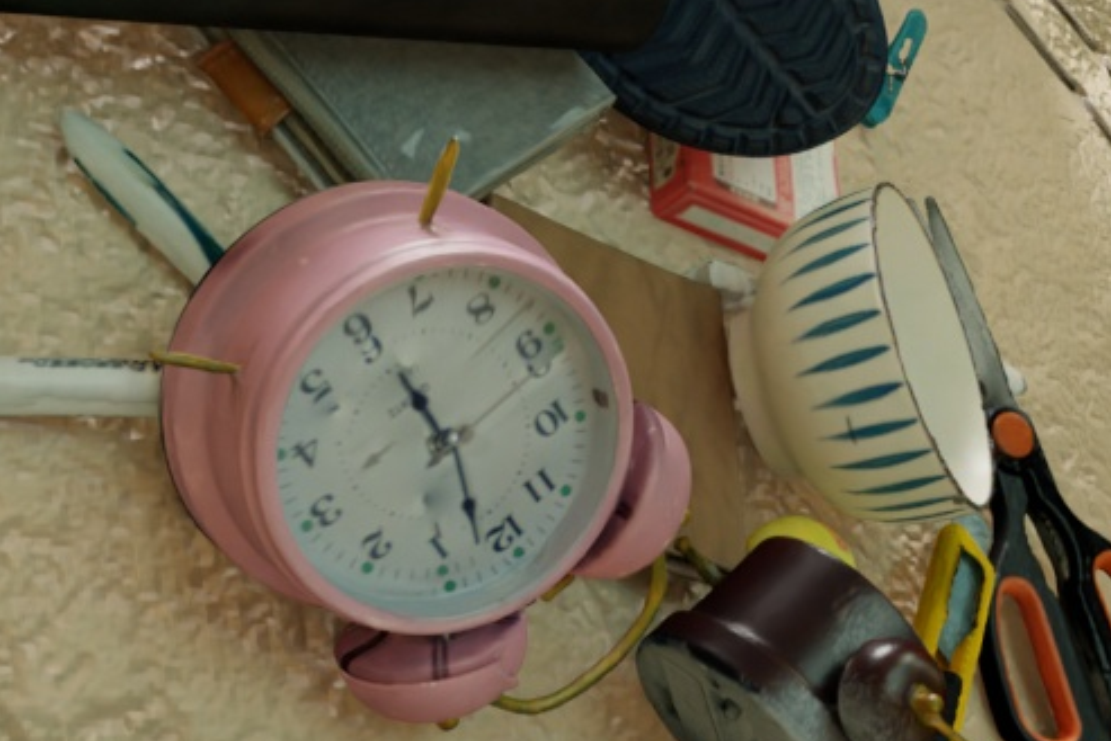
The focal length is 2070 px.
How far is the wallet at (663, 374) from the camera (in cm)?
65.5
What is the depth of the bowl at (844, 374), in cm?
70.4
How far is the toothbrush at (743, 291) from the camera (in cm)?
77.9
